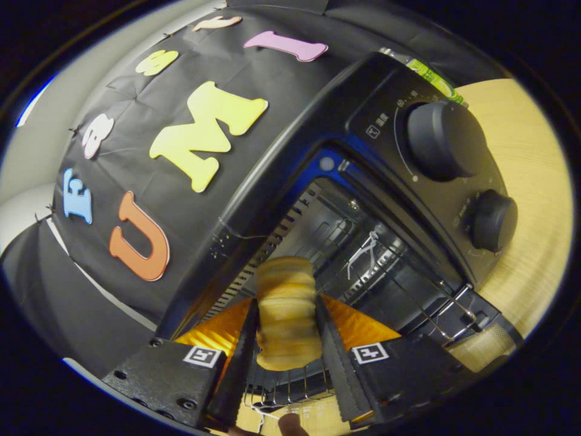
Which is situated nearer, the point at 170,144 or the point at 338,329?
the point at 338,329

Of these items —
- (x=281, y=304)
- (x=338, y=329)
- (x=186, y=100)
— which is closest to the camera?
(x=338, y=329)

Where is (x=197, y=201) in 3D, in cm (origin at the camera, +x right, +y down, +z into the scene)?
(-26.3, -5.6, 51.8)

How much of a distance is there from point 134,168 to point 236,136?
0.43 metres

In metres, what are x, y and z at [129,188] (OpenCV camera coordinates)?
(-0.593, -0.136, 0.545)

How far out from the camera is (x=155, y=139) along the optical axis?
1.716 ft

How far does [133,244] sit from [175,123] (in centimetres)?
51.8

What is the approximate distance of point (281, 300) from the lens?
5.02 inches

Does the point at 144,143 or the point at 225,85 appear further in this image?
the point at 144,143

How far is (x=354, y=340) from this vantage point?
0.08 metres

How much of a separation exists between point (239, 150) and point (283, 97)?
0.22 meters

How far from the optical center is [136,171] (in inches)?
21.20

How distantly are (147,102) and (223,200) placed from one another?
0.64 metres

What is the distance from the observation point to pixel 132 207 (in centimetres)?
54.7

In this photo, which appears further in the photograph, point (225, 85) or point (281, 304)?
point (225, 85)

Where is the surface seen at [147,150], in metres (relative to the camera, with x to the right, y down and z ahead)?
(-0.505, -0.284, 0.529)

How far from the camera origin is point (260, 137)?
478 mm

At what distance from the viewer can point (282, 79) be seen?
44.2cm

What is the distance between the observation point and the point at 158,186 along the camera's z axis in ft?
1.74

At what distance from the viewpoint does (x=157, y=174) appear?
529mm

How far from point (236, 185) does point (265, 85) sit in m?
0.36

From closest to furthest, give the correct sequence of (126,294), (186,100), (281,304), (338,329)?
1. (338,329)
2. (281,304)
3. (186,100)
4. (126,294)

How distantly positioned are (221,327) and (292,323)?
48mm
